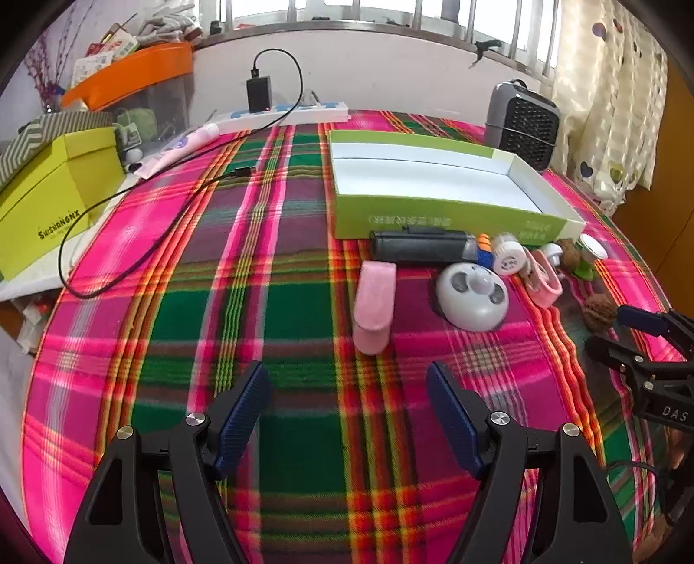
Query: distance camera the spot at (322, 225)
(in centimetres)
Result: 19.0 centimetres
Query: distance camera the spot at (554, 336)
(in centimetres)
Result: 13.6 centimetres
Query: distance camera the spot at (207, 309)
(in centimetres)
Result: 14.2 centimetres
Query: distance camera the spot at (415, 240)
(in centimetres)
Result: 14.7 centimetres
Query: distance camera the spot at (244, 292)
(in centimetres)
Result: 15.1 centimetres
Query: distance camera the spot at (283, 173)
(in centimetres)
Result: 24.4 centimetres
